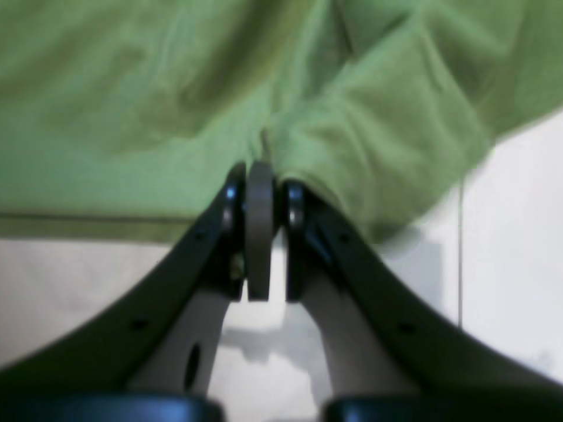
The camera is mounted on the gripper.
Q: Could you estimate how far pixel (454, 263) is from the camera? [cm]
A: 16.1 centimetres
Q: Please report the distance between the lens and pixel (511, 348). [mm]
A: 156 millimetres
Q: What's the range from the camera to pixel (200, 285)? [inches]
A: 2.7 inches
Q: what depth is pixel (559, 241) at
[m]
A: 0.147 metres
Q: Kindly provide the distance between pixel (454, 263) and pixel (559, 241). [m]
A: 0.044 metres
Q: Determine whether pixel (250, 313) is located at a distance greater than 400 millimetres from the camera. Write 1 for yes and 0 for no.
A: 0
